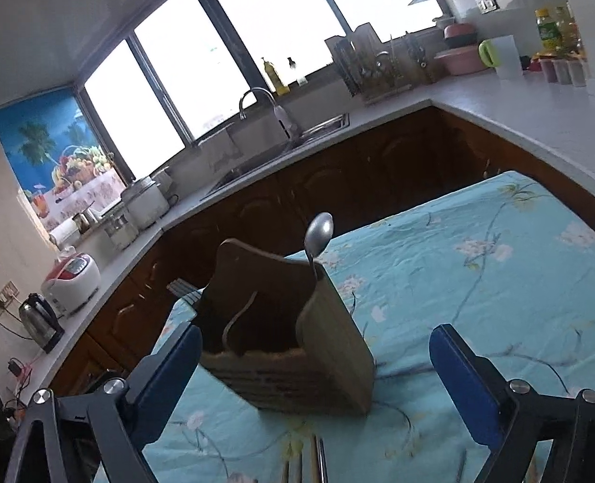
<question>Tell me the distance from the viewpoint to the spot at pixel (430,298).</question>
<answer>1.0 ft</answer>
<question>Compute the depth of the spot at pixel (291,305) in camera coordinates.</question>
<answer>0.8 ft</answer>
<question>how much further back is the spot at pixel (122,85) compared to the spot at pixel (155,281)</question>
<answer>1.4 ft</answer>
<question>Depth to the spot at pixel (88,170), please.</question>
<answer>5.8 ft</answer>
